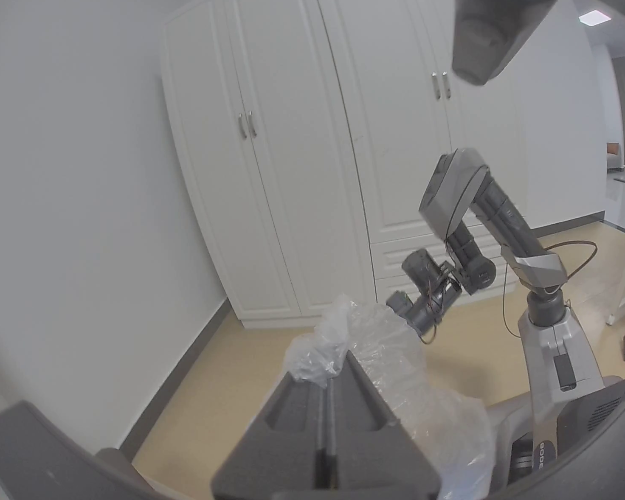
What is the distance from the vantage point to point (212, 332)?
1.286 metres

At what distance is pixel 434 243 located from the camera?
88.2 cm

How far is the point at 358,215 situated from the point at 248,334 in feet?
3.061

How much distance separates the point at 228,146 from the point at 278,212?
0.367 meters

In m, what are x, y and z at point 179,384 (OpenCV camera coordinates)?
(-0.681, 0.698, 0.941)

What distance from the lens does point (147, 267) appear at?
90.4 cm

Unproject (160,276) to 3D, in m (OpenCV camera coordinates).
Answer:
(-0.756, 0.144, 0.973)

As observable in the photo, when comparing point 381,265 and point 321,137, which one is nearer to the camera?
point 321,137

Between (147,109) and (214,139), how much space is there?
0.522 meters

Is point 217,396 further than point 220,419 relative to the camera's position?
Yes

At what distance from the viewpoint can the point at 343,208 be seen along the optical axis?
89.5cm

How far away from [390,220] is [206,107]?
37.39 inches

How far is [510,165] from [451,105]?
15.30 inches

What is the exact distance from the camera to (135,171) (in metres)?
0.843

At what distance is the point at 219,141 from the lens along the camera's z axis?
0.855 meters

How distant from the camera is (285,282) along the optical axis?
108.2cm

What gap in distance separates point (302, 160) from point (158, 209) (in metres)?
0.788

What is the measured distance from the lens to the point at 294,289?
1.090 m

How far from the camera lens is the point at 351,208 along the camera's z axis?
889mm

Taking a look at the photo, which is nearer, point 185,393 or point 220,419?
point 220,419

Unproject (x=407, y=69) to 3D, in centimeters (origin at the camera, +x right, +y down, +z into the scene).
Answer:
(36.3, -69.2, 63.9)
